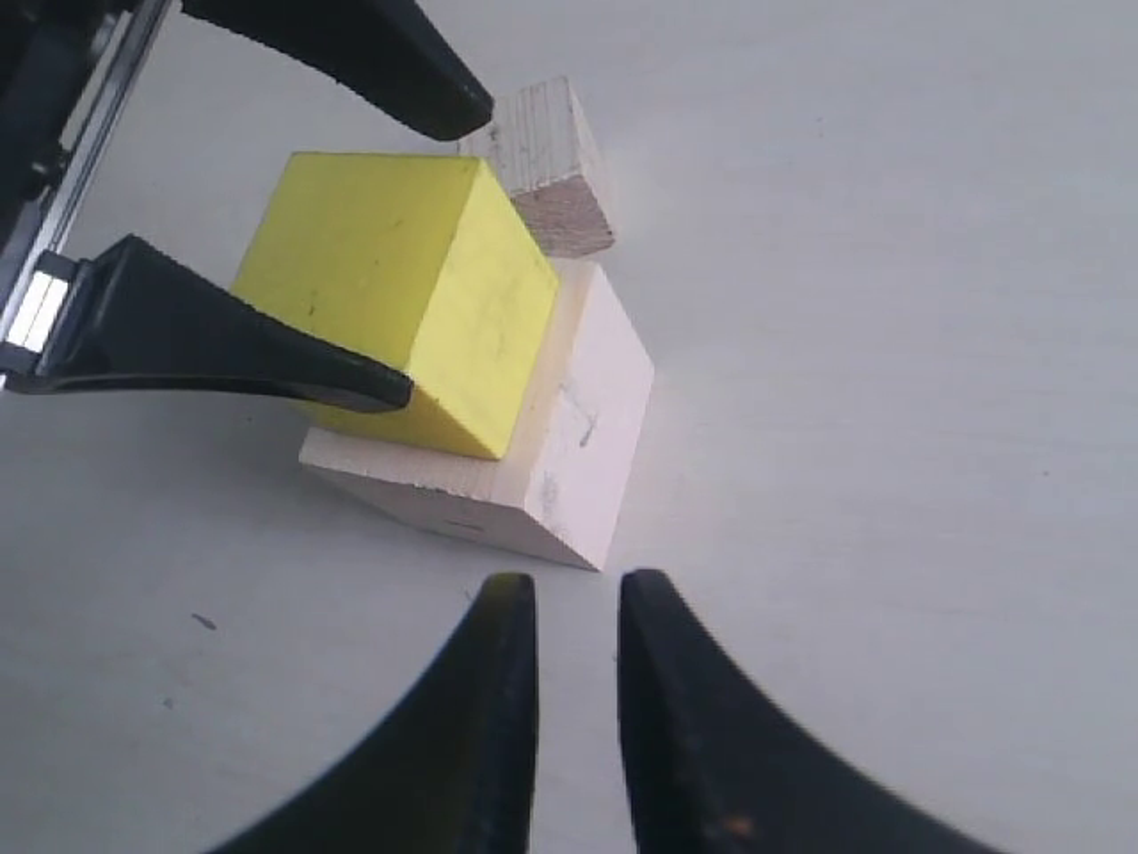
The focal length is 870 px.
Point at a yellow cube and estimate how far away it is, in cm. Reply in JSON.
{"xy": [400, 258], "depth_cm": 21.3}
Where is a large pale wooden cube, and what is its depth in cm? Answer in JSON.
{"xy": [543, 502], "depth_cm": 25.7}
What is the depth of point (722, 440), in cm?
31.7
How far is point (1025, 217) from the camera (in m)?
0.31
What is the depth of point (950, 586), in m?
0.27
